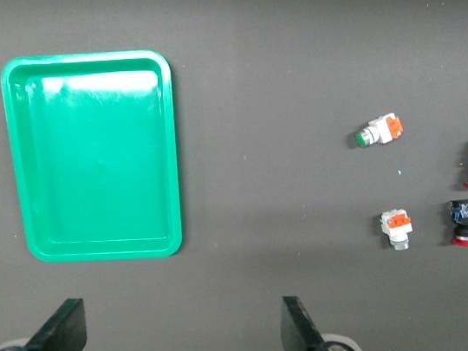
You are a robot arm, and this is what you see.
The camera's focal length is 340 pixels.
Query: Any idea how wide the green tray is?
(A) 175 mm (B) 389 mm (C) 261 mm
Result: C
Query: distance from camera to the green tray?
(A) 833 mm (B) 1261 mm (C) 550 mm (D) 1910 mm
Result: C
